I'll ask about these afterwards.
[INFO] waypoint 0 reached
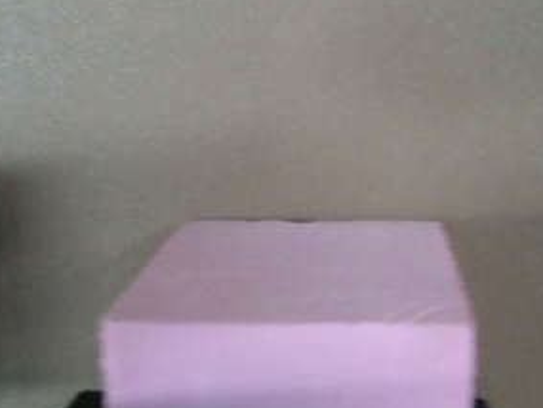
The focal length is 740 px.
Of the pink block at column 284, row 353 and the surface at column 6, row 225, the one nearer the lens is the pink block at column 284, row 353.
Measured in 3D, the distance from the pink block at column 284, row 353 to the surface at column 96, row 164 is 3.2 in.
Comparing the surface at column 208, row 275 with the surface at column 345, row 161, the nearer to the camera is the surface at column 208, row 275.
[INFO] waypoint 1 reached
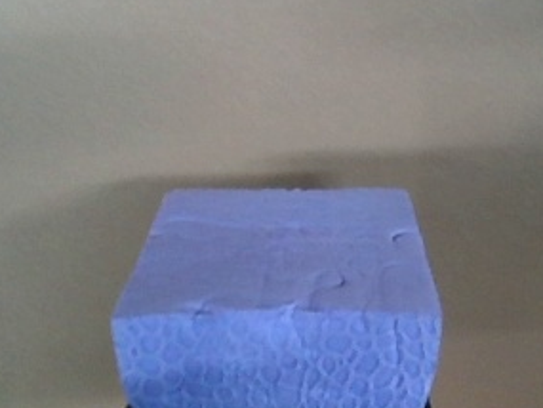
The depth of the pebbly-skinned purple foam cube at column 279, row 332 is 5.1 in.
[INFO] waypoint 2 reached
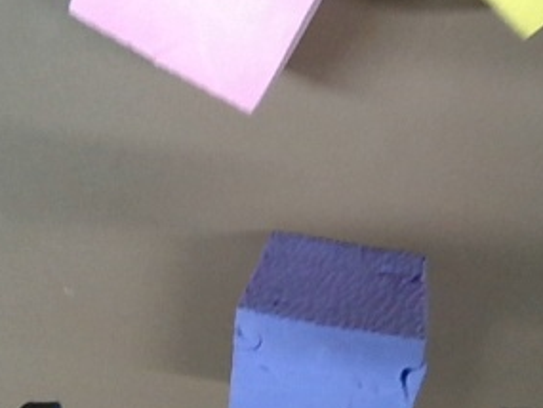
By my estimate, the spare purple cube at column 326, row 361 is 9.4 in from the camera.
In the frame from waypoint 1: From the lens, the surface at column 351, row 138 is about 8.7 in away.
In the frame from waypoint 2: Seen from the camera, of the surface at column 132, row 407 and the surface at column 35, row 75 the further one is the surface at column 132, row 407.
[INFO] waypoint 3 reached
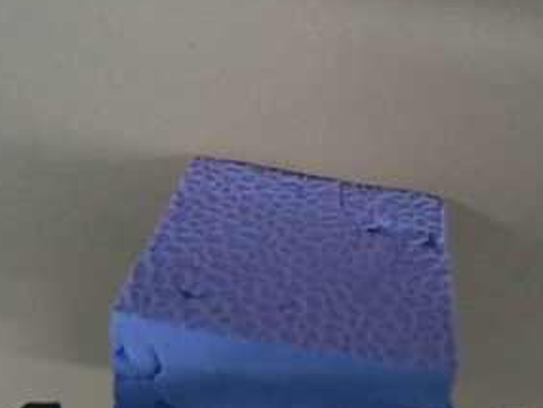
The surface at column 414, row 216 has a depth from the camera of 6.6 in.
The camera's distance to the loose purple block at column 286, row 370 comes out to 5.2 in.
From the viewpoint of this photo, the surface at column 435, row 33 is 6.1 in away.
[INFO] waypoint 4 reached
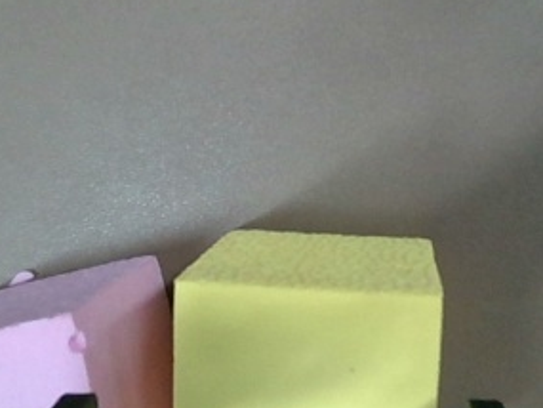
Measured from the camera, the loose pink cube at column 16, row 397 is 7.1 in away.
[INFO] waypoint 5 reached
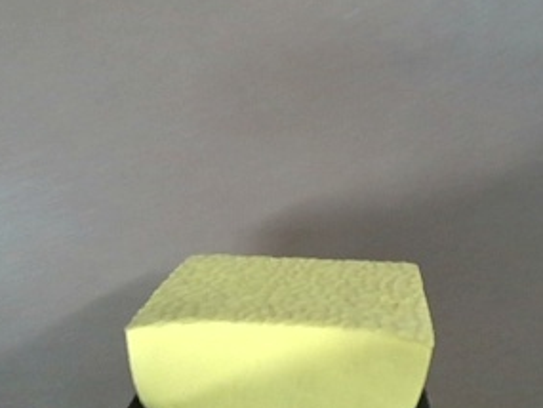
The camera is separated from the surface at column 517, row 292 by 9.7 in.
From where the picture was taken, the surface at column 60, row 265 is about 9.5 in away.
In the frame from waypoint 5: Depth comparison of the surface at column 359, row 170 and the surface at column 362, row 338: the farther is the surface at column 359, row 170.
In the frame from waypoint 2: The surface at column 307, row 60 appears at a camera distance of 10.3 in.
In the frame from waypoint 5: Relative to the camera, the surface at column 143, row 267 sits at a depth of 9.5 in.
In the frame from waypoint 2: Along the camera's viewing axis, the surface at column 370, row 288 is 10.1 in out.
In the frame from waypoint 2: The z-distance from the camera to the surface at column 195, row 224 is 11.6 in.
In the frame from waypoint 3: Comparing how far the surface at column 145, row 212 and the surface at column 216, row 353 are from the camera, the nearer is the surface at column 216, row 353.
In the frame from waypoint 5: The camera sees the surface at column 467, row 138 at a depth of 9.5 in.
